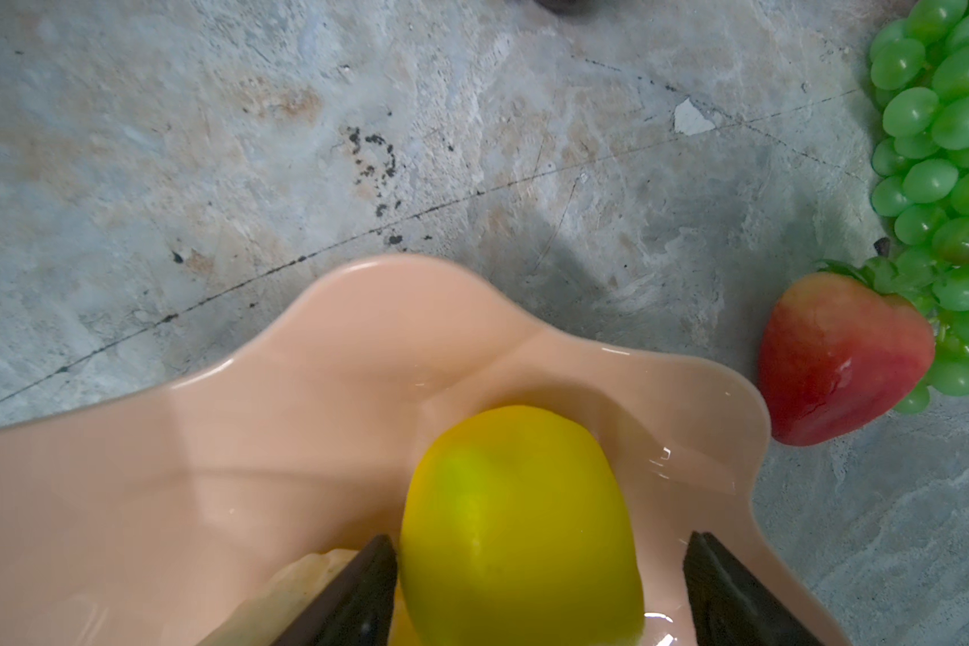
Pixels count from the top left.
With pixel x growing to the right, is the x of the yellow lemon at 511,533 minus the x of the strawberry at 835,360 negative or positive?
Negative.

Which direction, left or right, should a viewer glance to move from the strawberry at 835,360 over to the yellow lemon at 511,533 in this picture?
Left.

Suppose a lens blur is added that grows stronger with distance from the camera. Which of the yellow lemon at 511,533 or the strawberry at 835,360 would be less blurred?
The yellow lemon.

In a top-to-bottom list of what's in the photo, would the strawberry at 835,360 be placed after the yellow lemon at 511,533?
No.

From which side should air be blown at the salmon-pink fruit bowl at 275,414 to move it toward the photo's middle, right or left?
Left.

